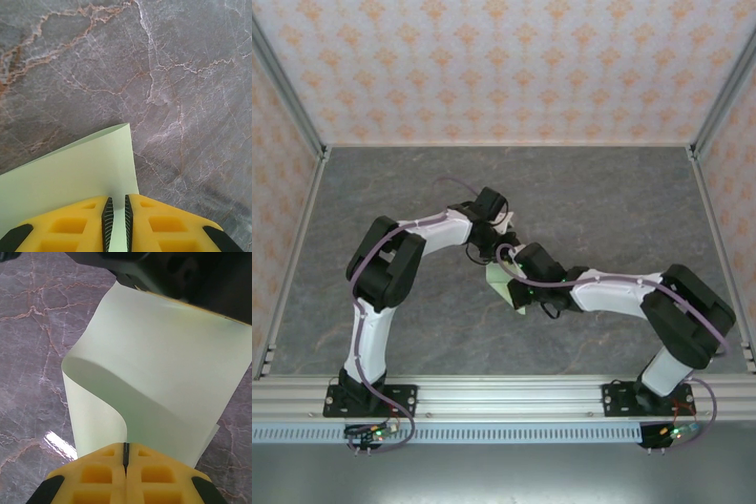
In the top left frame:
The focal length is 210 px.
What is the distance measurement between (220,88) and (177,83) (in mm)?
37

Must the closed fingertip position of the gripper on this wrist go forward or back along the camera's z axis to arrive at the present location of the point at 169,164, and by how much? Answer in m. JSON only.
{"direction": "forward", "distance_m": 0.018}

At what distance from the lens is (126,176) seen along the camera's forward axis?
9.4 centimetres

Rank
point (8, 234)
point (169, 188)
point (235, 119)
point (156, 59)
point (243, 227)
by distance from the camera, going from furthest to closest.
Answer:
point (243, 227) > point (235, 119) > point (169, 188) > point (156, 59) > point (8, 234)

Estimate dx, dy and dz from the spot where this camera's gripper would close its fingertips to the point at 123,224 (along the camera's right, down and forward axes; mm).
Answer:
(3, 14, 9)

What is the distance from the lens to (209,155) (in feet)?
0.44

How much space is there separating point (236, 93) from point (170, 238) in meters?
0.11

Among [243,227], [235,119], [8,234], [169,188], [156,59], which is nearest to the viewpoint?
[8,234]

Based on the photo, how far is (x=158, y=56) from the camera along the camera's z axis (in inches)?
3.46

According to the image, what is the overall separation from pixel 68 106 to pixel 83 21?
1.11 inches

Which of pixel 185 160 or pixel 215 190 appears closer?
pixel 185 160

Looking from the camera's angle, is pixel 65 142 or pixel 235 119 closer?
pixel 65 142

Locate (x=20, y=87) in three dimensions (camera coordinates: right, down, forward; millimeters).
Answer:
(-31, -11, 60)

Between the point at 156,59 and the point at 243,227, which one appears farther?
the point at 243,227

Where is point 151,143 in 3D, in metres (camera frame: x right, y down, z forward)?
(0.012, 0.008, 0.098)

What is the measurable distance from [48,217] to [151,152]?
0.05m

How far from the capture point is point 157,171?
10.7 cm

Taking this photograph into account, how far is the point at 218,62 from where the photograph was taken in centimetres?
11.4

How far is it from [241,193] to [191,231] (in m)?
0.14

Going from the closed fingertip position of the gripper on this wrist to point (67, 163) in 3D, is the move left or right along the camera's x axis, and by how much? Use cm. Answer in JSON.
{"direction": "left", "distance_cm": 1.7}

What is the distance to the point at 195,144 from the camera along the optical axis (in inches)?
4.75

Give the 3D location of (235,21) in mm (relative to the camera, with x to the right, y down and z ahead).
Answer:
(58, -56, 113)

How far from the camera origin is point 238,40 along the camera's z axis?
11.9 cm

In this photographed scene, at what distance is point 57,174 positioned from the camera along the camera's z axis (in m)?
0.07

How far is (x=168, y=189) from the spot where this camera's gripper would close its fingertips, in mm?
36

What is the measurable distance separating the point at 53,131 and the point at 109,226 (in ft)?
0.14

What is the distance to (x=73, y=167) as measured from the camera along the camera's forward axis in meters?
0.08
